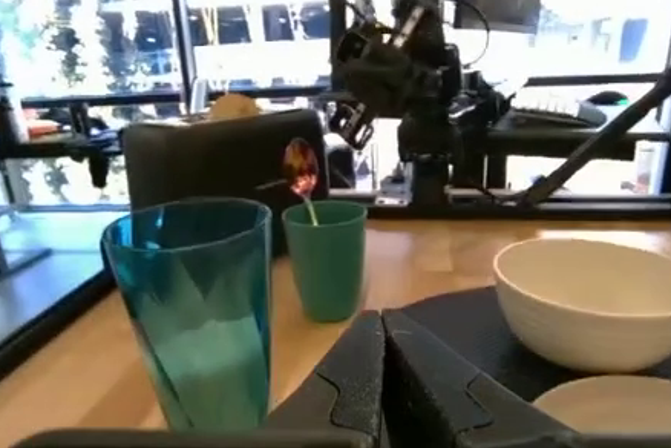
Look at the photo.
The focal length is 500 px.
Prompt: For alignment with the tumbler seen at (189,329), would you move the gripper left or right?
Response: left

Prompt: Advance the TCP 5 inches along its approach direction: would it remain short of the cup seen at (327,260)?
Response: Yes

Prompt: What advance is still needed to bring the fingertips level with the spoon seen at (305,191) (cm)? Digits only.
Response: 38.7

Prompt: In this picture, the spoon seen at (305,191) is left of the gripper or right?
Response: left

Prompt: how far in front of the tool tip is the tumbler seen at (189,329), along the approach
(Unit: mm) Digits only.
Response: 125

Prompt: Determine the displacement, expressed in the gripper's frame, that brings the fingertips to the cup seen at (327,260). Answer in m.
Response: 0.015 to the left; 0.113 down; 0.318 forward

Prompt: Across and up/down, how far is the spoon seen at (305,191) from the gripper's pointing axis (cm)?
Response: 3.7 to the left; 6.7 down

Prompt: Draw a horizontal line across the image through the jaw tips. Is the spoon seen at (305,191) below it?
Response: No

